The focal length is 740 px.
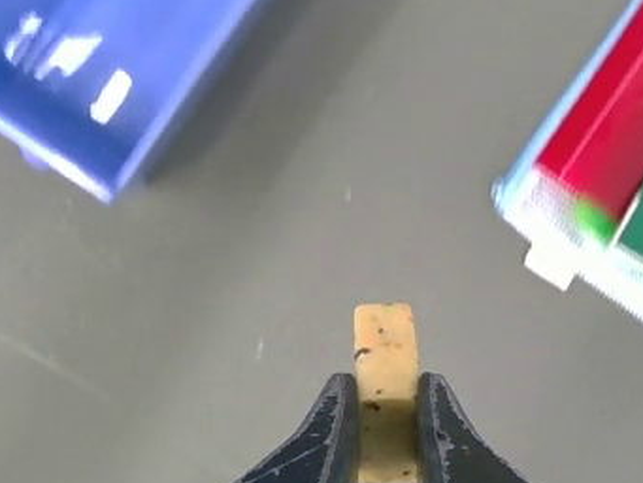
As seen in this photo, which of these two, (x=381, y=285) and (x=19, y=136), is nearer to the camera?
(x=19, y=136)

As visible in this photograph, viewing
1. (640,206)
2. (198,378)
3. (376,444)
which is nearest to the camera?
(376,444)

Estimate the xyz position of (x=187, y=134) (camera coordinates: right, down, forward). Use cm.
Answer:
(-6.0, -4.8, 35.0)

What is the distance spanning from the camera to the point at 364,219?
1.165 feet

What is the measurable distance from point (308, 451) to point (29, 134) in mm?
212

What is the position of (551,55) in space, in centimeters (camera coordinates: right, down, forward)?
(11.0, -8.9, 34.8)

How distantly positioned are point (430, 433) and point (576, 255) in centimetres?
27.2

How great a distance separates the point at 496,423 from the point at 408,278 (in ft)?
0.29

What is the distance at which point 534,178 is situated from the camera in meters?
0.35

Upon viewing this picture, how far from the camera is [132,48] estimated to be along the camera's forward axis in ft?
1.11

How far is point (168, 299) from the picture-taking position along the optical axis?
358 mm

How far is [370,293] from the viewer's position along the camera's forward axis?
1.178 feet

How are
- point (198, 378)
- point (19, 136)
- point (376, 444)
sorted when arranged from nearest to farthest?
1. point (376, 444)
2. point (19, 136)
3. point (198, 378)

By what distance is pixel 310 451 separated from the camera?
100 millimetres

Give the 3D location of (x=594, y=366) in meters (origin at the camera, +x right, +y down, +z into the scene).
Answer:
(0.141, 0.065, 0.365)

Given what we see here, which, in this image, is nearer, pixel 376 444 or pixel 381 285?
pixel 376 444

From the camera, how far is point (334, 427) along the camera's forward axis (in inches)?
4.30

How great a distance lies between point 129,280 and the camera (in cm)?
35.6

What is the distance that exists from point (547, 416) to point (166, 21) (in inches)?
10.34

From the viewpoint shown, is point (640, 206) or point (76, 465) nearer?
point (640, 206)

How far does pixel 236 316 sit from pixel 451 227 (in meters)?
0.11

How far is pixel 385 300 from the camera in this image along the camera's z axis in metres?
0.36

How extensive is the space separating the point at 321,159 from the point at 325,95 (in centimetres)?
2.9
